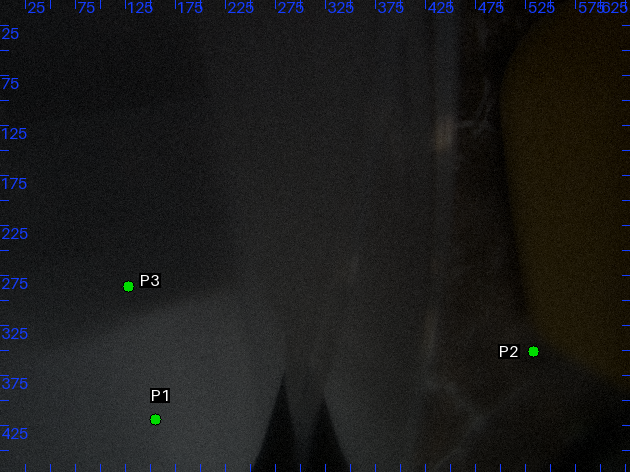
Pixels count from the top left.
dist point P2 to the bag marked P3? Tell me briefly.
Point P2 and the bag marked P3 sit about 31.0 centimeters from each other.
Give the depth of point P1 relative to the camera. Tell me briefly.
The estimated depth of point P1 from the camera is 12.2 centimeters.
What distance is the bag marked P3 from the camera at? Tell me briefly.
From where the picture was taken, the bag marked P3 is about 10.8 centimeters away.
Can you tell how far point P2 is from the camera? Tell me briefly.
From the lens, point P2 is about 24.7 centimeters away.
